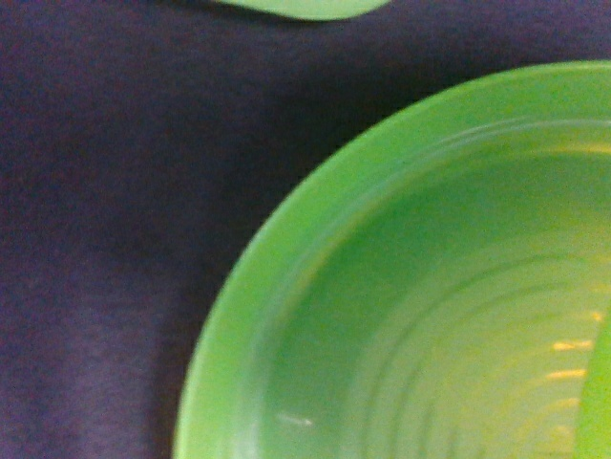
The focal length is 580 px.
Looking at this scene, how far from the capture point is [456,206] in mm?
138

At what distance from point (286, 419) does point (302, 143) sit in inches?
2.66

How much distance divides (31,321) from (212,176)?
0.058 meters

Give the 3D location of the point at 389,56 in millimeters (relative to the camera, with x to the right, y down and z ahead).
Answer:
(20, -43, 143)

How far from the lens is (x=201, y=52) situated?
143 mm

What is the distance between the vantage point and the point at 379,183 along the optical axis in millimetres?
133

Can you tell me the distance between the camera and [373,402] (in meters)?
0.142

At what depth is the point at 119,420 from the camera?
0.145 meters

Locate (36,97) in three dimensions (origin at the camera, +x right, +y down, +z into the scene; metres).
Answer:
(-0.066, -0.033, 0.144)

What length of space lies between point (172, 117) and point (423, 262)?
71mm

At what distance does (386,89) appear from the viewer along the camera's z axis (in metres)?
0.143

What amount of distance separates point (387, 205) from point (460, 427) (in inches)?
2.24

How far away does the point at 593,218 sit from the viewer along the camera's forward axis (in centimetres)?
14.0

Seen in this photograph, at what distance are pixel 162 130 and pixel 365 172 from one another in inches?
2.05

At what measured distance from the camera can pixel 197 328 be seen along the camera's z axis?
0.474ft

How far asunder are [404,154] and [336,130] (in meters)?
0.021

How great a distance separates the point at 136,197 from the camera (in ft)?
0.474

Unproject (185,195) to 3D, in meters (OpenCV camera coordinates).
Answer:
(-0.030, -0.009, 0.144)
